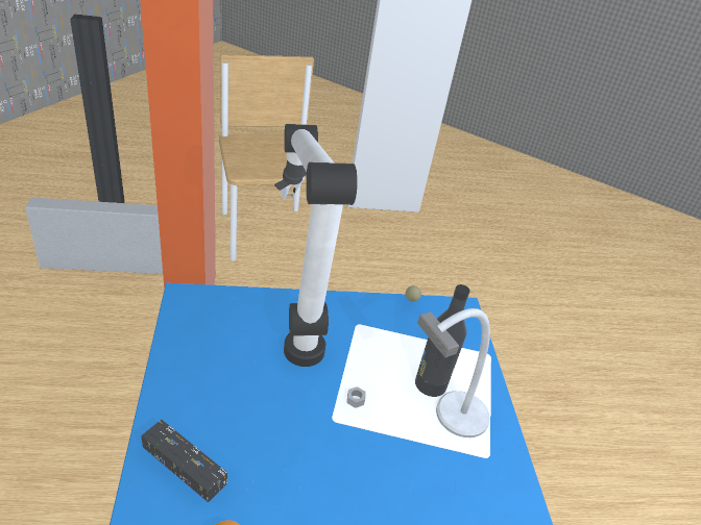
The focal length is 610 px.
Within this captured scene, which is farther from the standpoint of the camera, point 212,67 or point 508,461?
point 212,67

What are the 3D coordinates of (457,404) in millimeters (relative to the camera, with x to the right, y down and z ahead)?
(240, 320, 1376)

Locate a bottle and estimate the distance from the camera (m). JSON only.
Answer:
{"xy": [432, 359], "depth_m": 1.340}

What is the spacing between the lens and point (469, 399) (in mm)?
1325

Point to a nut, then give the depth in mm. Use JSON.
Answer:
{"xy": [356, 393], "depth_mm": 1374}

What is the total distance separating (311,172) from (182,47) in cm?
95.2

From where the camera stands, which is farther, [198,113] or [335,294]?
[198,113]

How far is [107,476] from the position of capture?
2.034m

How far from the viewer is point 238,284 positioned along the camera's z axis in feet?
9.265

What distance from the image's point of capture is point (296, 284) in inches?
113.25

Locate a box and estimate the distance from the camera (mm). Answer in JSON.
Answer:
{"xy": [185, 460], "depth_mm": 1159}

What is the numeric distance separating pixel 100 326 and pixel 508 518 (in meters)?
1.896

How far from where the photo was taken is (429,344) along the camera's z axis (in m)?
1.334

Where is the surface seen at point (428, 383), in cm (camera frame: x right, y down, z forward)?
(17.6, 27.5, 138.5)

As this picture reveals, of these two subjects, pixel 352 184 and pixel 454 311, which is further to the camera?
pixel 454 311

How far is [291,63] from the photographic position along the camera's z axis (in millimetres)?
2790

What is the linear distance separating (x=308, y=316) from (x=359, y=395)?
21.6 cm

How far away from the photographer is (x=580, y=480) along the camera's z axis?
89.03 inches

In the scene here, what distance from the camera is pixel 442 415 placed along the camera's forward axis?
1.349 m

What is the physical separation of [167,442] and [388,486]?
1.449 feet
